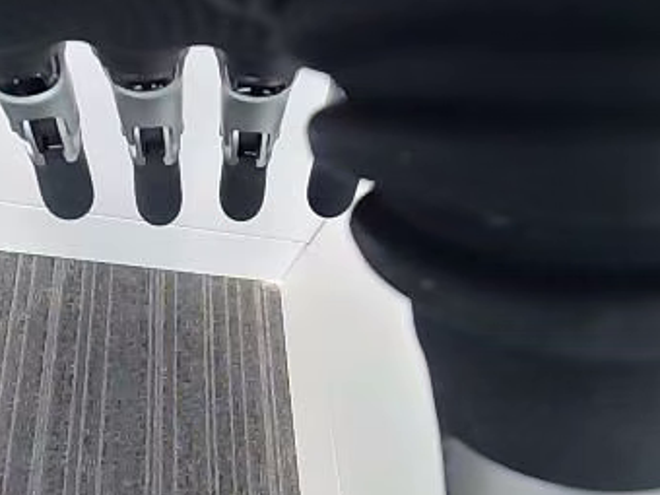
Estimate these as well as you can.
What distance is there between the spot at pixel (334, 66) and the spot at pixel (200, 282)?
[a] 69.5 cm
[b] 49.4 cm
[a] 69.5 cm

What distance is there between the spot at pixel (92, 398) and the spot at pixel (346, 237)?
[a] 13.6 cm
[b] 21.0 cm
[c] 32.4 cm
[c] 32.4 cm

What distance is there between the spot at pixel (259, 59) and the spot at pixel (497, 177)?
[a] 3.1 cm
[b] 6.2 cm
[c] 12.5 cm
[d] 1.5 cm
[b] 6.2 cm

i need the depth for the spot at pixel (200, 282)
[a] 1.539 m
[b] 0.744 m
[b] 0.744 m

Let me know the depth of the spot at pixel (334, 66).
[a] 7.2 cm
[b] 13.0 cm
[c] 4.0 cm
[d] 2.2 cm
[a] 7.2 cm

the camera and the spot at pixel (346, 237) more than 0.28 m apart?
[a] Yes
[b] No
[a] Yes

